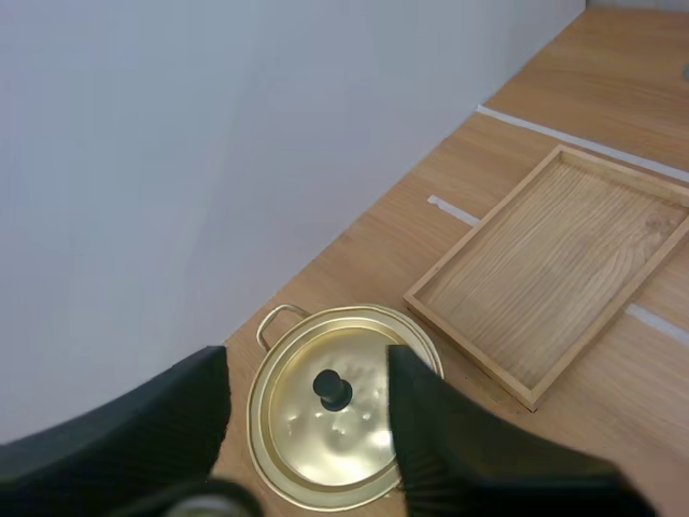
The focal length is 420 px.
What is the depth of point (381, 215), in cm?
54.5
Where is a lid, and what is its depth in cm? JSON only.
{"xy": [347, 439], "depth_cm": 32.3}
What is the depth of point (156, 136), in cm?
34.5
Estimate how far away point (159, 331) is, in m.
0.450
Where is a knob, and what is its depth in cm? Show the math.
Position in the image: (332, 388)
Edge pixels: (317, 376), (347, 405)
Size in pixels = √((347 − 317)² + (405 − 376)²) = 42 px
Real size ≈ 3.4 cm
Distance from the camera = focal length × real size / size in pixels = 420 × 3.4 / 42 = 34.0 cm
